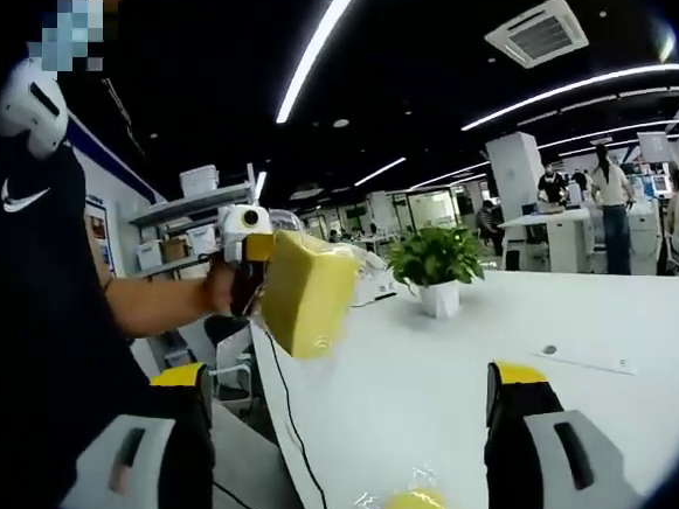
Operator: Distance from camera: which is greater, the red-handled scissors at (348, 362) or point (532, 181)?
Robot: I can't find the red-handled scissors in this picture.
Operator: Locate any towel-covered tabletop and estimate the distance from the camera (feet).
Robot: I can't spot any towel-covered tabletop.
